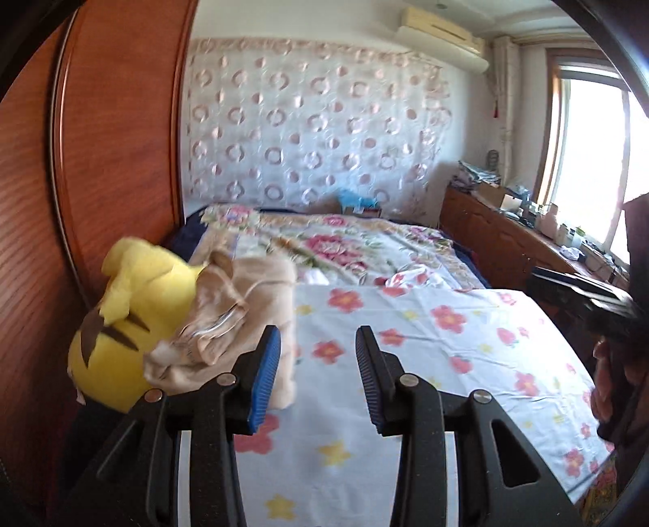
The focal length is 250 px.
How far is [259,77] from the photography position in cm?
143.7

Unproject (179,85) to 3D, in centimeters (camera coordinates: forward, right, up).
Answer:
(76.6, -62.7, 84.9)

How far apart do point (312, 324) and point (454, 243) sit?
1.307 m

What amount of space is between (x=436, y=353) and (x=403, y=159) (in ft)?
6.459

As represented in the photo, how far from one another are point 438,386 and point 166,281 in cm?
50.7

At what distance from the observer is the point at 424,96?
61.46 inches

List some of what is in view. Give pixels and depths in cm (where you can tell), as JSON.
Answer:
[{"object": "reddish-brown ribbed wooden wardrobe", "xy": [100, 142]}, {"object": "flower-printed white bedsheet", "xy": [405, 365]}, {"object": "crumpled beige garment", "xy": [239, 320], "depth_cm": 26.3}, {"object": "floral quilt", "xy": [344, 248], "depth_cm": 112.2}]

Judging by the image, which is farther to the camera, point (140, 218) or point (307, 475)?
point (140, 218)

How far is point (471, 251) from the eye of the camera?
1280 millimetres

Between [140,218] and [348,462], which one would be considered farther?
[140,218]

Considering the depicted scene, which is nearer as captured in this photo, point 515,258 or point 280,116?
point 515,258

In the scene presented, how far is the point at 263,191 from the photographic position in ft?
6.386

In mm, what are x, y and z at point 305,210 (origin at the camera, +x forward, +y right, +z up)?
(2070, -106, 525)

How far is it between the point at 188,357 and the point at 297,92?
6.463 feet

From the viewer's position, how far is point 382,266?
102.7 centimetres

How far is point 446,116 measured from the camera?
1654 mm

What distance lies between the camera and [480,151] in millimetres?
1822

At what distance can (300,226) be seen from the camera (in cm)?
127.0
